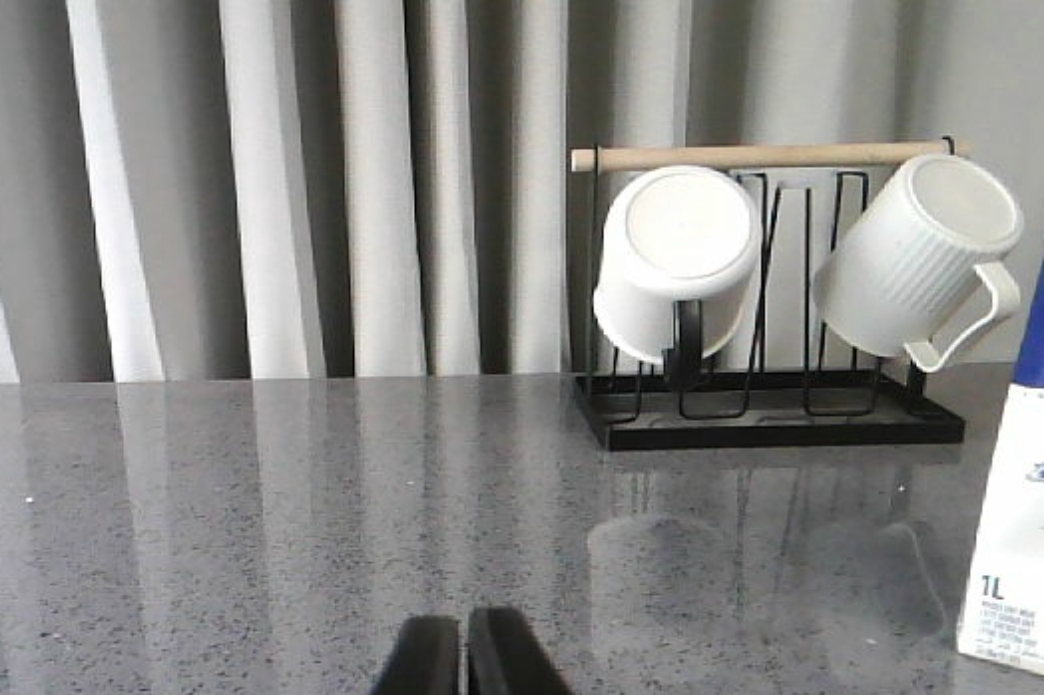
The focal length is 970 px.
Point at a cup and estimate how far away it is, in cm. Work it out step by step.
Pixel: (933, 237)
Edges: (862, 213), (998, 320)
Apparent size = sqrt((998 - 862)**2 + (320 - 213)**2) = 173 px
True size ~ 9.9 cm
Distance from the camera = focal length * true size / apparent size = 970 * 9.9 / 173 = 55.5 cm
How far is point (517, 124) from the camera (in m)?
0.736
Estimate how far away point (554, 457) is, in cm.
60.1
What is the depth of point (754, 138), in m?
0.756
